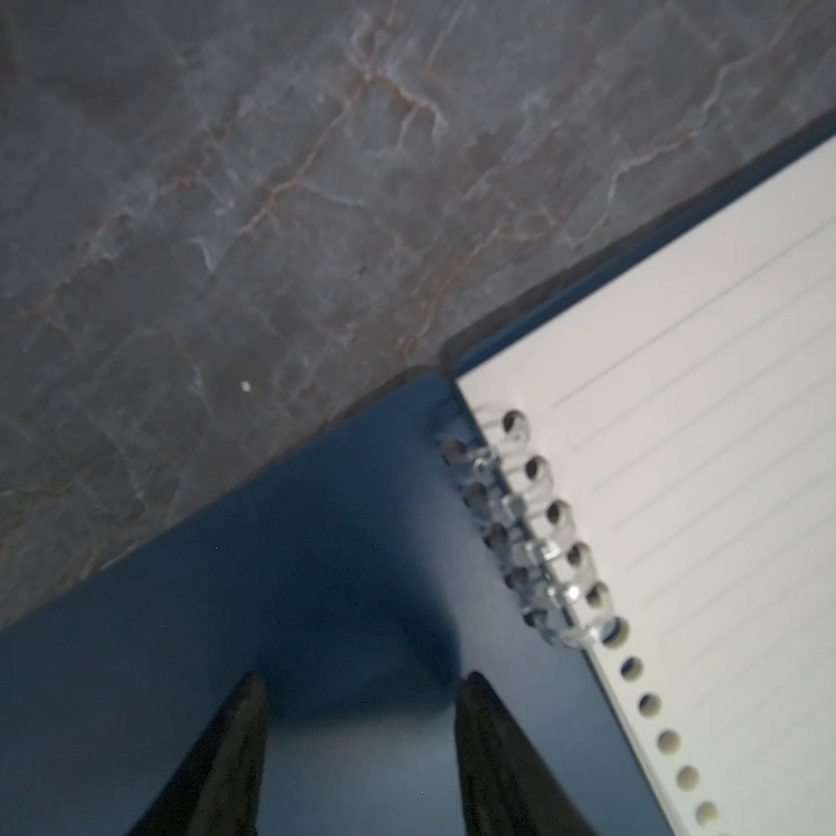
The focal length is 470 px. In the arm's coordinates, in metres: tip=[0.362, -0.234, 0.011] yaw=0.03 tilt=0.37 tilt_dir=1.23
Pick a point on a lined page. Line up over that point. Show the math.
Lined page: pixel (781, 405)
Where the gripper would land: (363, 674)
Gap right in the image ~ 0.091 m
Gap up in the image ~ 0.052 m
Image right, in the arm's axes = (cos(yaw), sin(yaw)) = (cos(0.03), sin(0.03)) = (1.000, 0.030)
Image up, in the arm's axes = (-sin(yaw), cos(yaw)) = (-0.030, 1.000)
Move = gap right * image right + gap up * image up = 0.091 * (1.000, 0.030) + 0.052 * (-0.030, 1.000) = (0.089, 0.055) m
New position = tip + move = (0.362, -0.234) + (0.089, 0.055) = (0.451, -0.179) m
Distance to move = sqrt(0.089**2 + 0.055**2) = 0.105 m
Lined up before moving (within 0.02 m)? 0.105 >= 0.02, so no
